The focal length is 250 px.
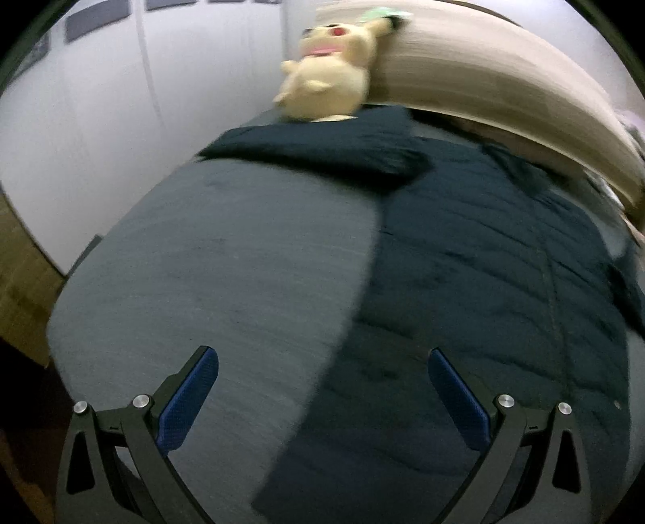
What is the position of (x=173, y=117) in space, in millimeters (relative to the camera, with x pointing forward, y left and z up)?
(663, 548, 591)

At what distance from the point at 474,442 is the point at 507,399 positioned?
0.019 m

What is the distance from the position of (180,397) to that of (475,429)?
4.10 inches

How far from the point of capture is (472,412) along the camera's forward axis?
6.5 centimetres

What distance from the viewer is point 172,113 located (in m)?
0.651

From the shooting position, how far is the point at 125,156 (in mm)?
557

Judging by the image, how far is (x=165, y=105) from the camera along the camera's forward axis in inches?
23.88

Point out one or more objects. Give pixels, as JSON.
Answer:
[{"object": "pale wooden headboard", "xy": [503, 88]}, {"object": "grey bed cover", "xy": [210, 274]}, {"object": "large dark navy quilted jacket", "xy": [483, 258]}, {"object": "yellow plush toy", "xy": [326, 76]}]

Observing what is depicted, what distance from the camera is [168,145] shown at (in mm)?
701

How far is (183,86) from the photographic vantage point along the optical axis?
623mm

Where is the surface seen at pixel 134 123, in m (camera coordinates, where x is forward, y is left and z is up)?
(0.531, 0.623, 0.511)

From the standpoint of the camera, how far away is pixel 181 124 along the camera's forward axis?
2.329 ft

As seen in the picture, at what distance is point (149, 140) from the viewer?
24.29 inches

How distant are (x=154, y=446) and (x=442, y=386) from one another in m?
0.109
